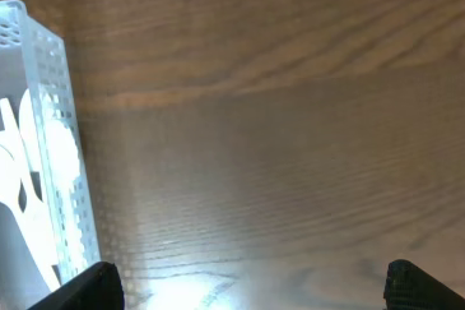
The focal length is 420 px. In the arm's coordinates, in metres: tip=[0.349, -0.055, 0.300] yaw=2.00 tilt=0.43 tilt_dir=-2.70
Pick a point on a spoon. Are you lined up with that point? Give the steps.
Spoon: pixel (1, 183)
Where the gripper would land: (250, 178)
Error right in the image ≈ -0.241 m
Error up in the image ≈ -0.005 m
Image right, in the arm's axes = (cos(yaw), sin(yaw)) = (cos(2.00), sin(2.00)) = (-0.416, 0.909)
Image up, in the arm's axes = (-sin(yaw), cos(yaw)) = (-0.909, -0.416)
Move = error right × image right + error up × image up = -0.241 × (-0.416, 0.909) + (-0.005) × (-0.909, -0.416) = (0.105, -0.217) m
New position = tip + move = (0.349, -0.055) + (0.105, -0.217) = (0.454, -0.272) m
Distance to move = √(0.105² + (-0.217)²) = 0.241 m
Lined up (within 0.02 m)? 0.241 ≥ 0.02, so no
